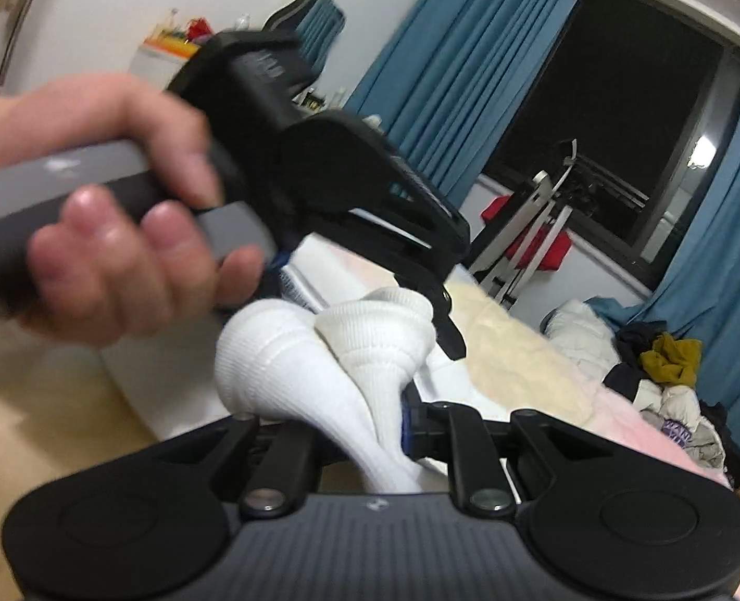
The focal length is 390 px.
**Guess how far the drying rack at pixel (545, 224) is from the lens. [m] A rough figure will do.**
1.4 metres.

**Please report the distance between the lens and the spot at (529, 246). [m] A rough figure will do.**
1.4 metres.

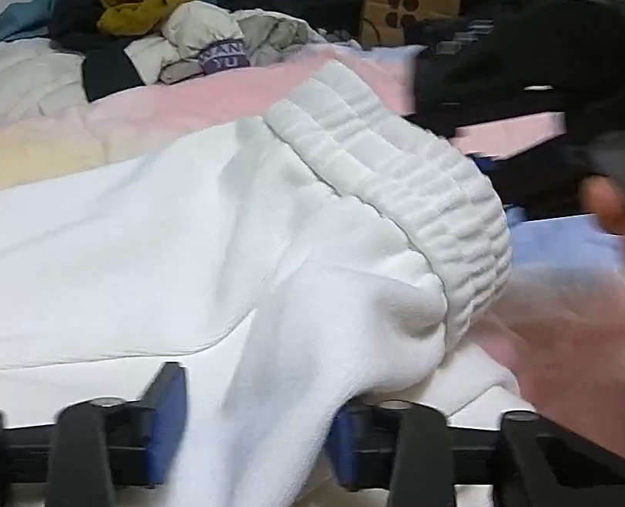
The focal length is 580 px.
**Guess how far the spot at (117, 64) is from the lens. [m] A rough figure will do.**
1.1 metres.

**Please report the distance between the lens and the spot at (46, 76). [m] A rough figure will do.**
1.1 metres.

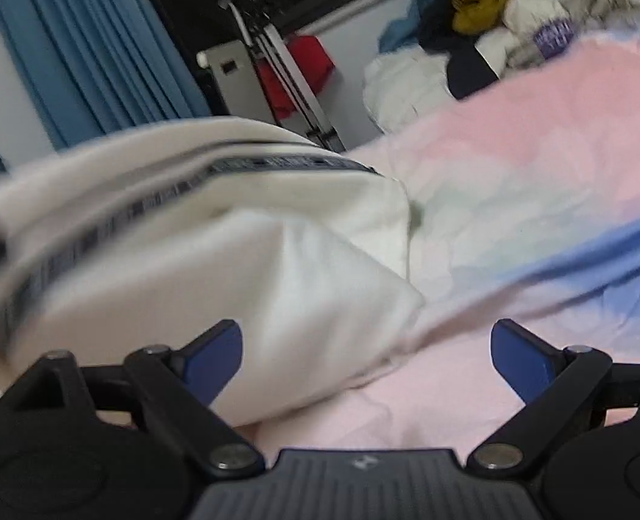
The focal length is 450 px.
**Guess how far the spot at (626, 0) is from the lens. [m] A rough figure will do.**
0.8 metres.

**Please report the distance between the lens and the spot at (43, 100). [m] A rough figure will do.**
1.9 metres.

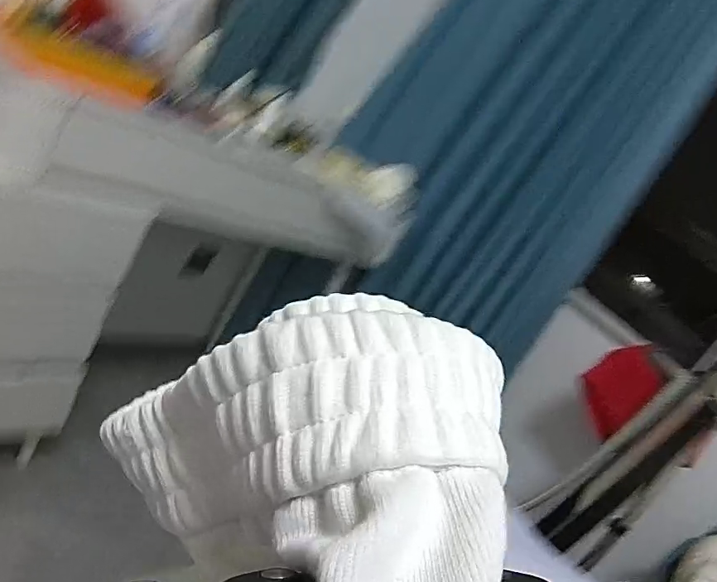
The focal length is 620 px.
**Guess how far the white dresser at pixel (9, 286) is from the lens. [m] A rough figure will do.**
1.0 metres.

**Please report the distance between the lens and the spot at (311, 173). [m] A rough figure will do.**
1.4 metres.

